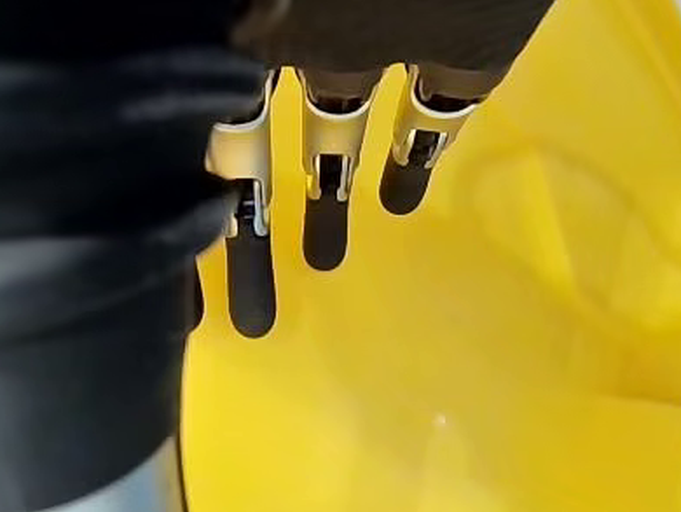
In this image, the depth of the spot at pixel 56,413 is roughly 51 mm.
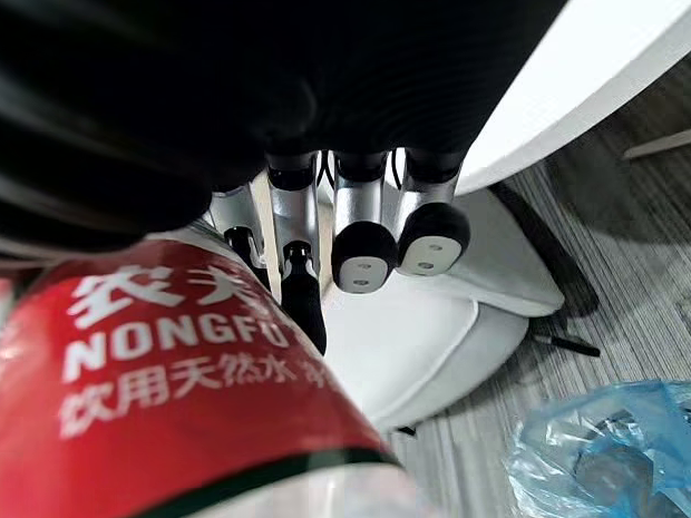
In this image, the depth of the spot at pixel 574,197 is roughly 761 mm.
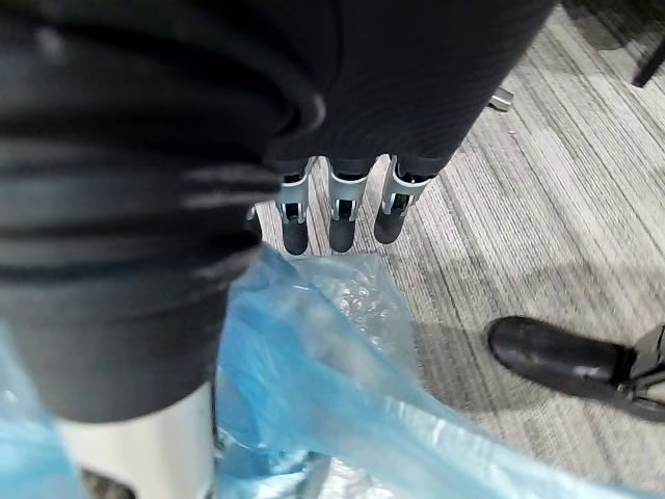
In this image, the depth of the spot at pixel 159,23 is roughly 36 mm.
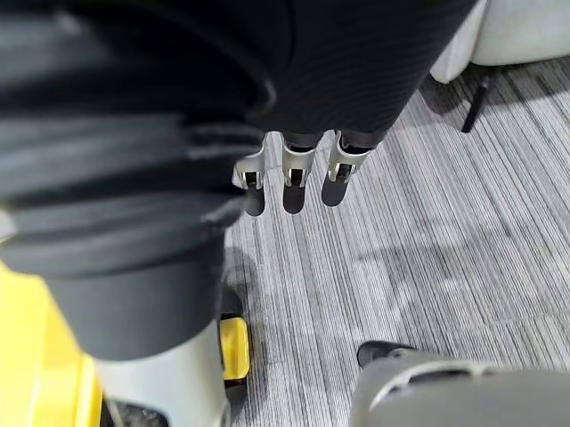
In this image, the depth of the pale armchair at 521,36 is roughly 362 mm.
